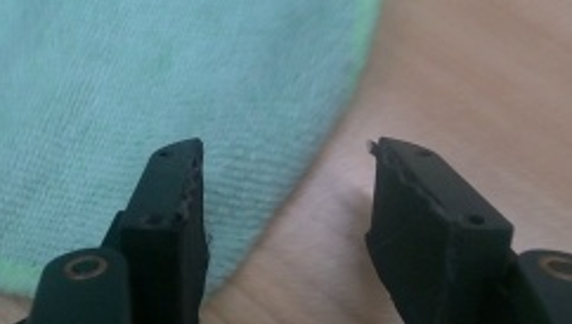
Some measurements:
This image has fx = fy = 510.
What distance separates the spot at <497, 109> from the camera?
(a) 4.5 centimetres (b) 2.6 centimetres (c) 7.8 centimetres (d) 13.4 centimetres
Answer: d
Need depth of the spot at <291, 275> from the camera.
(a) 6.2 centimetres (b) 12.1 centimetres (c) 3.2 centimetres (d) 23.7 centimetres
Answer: b
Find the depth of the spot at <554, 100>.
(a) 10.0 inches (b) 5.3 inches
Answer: b
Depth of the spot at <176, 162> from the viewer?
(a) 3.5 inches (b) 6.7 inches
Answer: a
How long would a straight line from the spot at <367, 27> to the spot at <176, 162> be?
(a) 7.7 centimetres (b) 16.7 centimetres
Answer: a
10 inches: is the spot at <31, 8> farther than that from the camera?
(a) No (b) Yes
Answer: a
